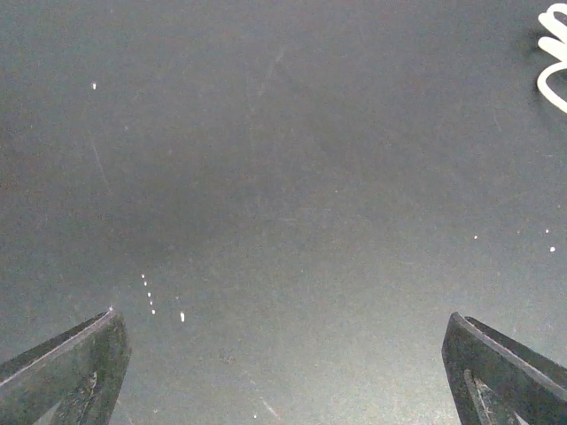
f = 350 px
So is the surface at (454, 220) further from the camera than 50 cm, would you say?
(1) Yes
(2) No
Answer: (2) No
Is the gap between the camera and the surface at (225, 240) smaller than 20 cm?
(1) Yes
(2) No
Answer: (2) No
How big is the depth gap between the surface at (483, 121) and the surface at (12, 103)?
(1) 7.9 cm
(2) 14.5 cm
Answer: (1) 7.9 cm
